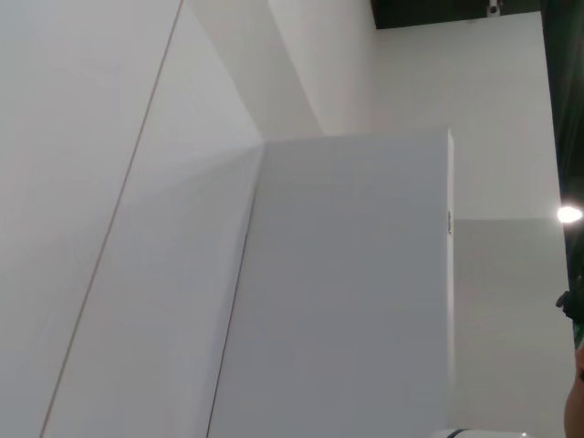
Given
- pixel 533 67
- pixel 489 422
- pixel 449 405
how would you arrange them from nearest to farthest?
pixel 449 405, pixel 489 422, pixel 533 67

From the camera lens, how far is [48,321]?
0.573 meters

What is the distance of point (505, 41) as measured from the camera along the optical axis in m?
2.367

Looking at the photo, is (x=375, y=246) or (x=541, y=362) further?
(x=541, y=362)

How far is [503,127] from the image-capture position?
2.134 metres

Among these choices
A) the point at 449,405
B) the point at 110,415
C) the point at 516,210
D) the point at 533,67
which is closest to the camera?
the point at 110,415

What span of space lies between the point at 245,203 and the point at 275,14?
59.2 cm

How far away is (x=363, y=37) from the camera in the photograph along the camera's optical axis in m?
2.308

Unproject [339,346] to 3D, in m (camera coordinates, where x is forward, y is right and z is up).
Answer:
(0.842, 0.082, -0.189)

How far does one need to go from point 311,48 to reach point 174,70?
0.902 m

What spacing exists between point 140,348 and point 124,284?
86mm

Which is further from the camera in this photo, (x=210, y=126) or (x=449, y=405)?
(x=210, y=126)

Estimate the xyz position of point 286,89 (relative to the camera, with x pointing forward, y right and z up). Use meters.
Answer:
(1.417, 0.001, 0.336)

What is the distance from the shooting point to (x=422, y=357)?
799 mm

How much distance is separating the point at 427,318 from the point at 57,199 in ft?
1.754

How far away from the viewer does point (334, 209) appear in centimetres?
98.0

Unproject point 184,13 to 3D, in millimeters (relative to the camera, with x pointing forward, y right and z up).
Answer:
(847, -153, 315)

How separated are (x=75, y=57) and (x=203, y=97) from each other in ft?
0.964

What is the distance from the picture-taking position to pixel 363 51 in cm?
229.1

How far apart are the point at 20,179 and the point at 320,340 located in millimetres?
493

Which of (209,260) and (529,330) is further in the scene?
(529,330)

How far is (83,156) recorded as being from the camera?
62.5cm

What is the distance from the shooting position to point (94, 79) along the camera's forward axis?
2.122 feet
